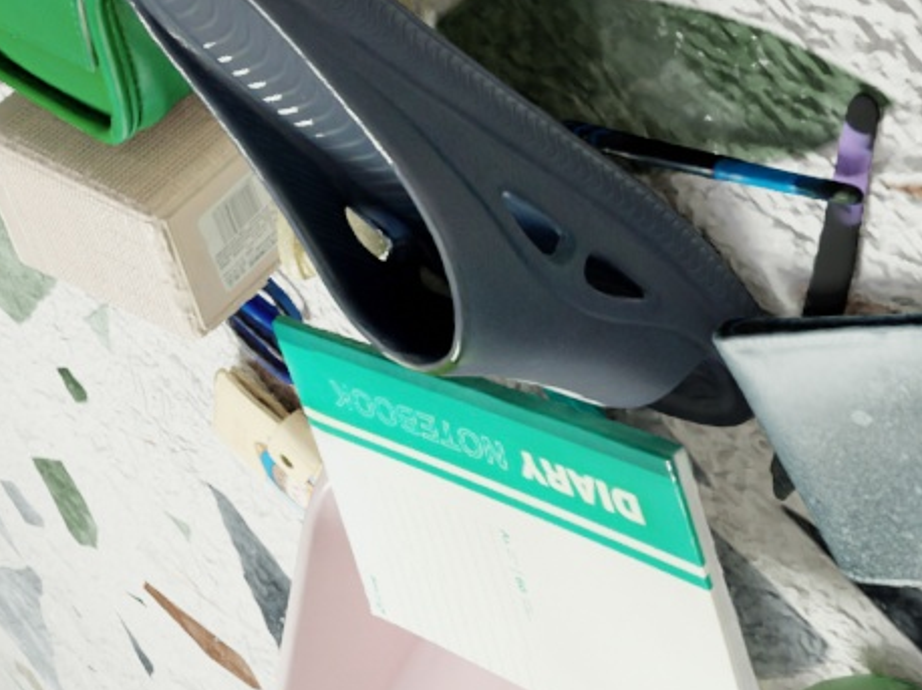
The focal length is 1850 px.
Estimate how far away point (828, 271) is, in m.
0.554
